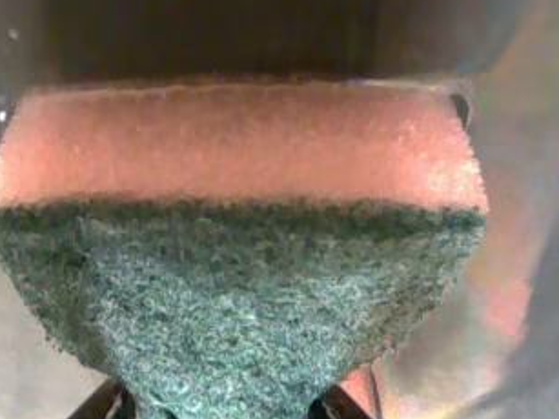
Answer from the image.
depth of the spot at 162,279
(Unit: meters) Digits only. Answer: 0.064
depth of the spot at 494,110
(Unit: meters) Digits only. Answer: 0.083
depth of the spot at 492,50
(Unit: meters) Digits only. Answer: 0.077
